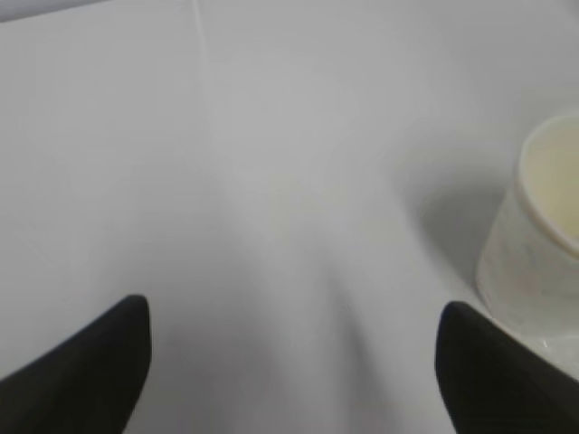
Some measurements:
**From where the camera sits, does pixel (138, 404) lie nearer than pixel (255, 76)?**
Yes.

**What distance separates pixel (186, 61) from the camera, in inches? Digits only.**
14.0

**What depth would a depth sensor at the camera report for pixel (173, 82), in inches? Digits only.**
13.4

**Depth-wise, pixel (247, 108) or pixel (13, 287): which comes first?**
pixel (13, 287)

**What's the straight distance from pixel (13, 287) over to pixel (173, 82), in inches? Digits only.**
7.0

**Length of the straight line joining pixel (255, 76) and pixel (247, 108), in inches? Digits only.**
1.4

